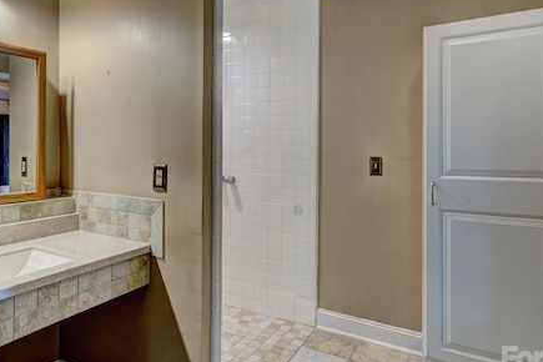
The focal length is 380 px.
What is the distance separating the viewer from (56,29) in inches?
74.6

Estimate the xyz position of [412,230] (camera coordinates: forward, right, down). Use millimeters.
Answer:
(2434, 834, 287)

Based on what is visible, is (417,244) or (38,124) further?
(417,244)

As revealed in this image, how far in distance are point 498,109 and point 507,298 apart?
3.05 feet

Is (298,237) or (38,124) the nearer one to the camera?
(38,124)

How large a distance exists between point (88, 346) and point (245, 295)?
1332 millimetres

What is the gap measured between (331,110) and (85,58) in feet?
5.15

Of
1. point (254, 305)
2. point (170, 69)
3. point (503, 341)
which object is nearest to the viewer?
point (170, 69)

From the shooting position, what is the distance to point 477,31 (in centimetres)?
200

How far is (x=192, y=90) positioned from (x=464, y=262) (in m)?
1.63

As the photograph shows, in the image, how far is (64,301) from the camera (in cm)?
138

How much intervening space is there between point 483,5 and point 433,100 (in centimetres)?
63

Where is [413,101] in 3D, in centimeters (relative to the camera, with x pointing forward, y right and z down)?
(237, 84, -48)

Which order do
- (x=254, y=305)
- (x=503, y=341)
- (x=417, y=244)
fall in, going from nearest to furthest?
(x=503, y=341), (x=417, y=244), (x=254, y=305)

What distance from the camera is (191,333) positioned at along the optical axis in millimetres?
1619

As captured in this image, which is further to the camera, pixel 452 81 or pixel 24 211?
pixel 452 81

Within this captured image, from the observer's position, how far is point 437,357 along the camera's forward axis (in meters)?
2.19

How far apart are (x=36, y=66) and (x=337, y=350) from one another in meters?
2.37

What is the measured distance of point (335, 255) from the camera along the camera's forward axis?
2685mm

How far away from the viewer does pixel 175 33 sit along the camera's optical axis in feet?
5.14

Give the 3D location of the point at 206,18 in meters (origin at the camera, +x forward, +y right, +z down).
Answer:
(1.51, -0.27, -0.67)

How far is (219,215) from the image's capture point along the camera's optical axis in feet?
5.43

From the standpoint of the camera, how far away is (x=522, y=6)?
6.93ft
